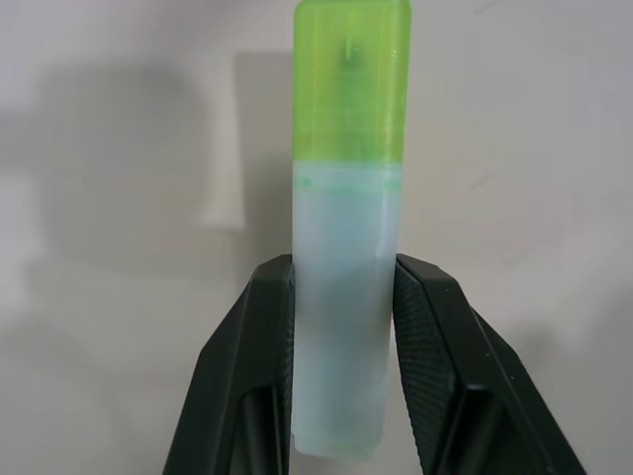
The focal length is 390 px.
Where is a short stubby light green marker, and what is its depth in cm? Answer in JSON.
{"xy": [350, 42], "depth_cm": 8.0}
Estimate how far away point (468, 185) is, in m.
0.11
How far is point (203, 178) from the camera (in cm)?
13.8
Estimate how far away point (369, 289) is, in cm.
9.0
